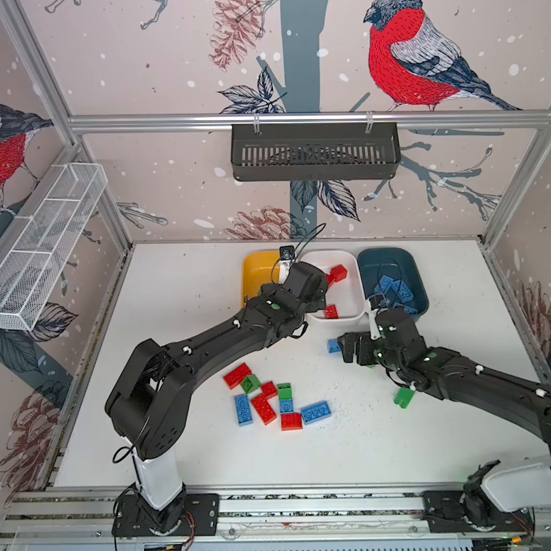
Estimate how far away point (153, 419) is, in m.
0.465
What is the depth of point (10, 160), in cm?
78.6
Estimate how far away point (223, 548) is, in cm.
71.9
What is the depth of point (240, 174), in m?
0.931
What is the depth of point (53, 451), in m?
0.878
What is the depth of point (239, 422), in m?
0.852
